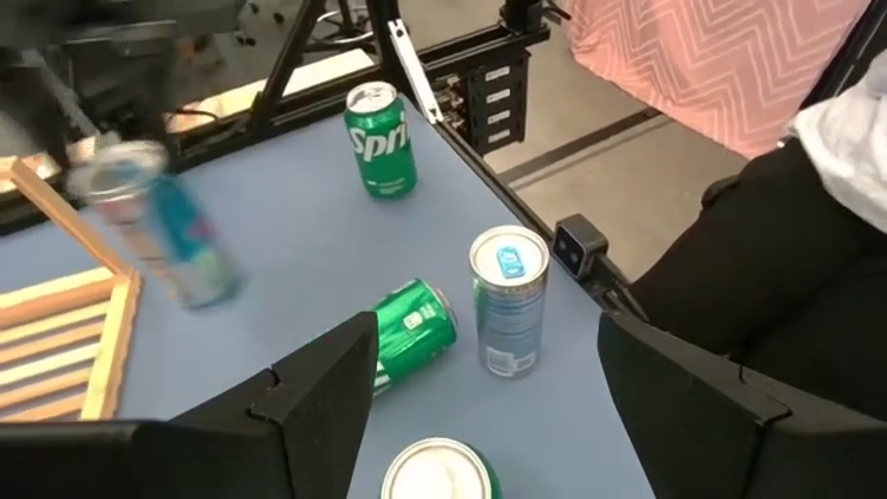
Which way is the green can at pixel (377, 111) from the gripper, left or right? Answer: left
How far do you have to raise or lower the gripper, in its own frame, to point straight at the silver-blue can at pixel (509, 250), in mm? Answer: down by 47 mm
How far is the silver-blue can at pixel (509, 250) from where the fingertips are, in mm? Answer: around 200 mm
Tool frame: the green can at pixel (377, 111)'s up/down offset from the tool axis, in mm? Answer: up by 36 mm
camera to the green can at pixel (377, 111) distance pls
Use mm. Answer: around 455 mm
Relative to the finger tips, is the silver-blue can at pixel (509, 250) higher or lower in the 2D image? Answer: higher
